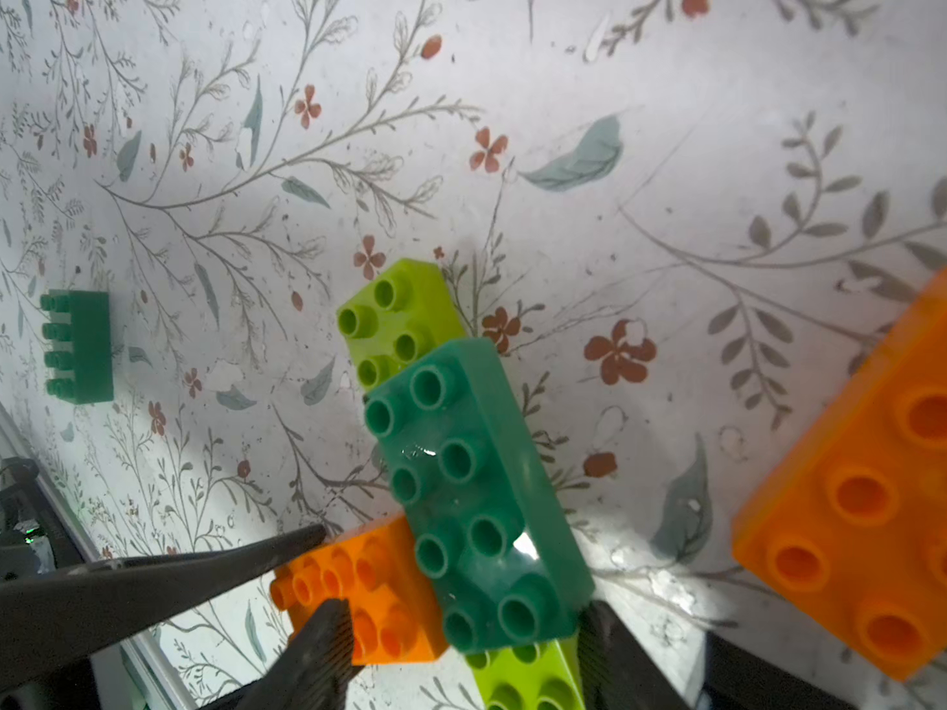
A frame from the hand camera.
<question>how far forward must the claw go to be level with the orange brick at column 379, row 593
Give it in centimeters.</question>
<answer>2 centimetres</answer>
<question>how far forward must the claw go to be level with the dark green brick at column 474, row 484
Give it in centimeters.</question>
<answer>2 centimetres</answer>
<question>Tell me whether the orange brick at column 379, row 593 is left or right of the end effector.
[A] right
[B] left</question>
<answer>B</answer>
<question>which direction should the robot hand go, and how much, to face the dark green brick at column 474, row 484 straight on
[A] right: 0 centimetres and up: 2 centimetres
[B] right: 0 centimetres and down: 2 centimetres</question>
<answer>A</answer>
